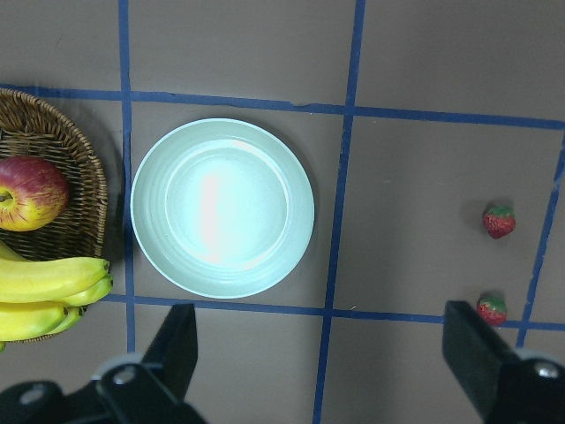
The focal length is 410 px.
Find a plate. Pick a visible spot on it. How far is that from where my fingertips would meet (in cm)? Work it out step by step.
Where the fingertips would meet: pixel (319, 311), depth ≈ 15.9 cm
Plate: pixel (221, 208), depth ≈ 45.9 cm
Forward = object depth - fingertip depth = 45.9 - 15.9 = 30.0 cm
Right of the fingertips ≈ -8.8 cm
Down from the fingertips ≈ -4.2 cm
Straight-line distance = √(forward² + right² + down²) = √(30.0² + (-8.8)² + (-4.2)²) = 31.5 cm
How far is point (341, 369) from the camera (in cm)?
51.5
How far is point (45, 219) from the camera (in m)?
0.411
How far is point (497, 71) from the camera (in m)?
0.429
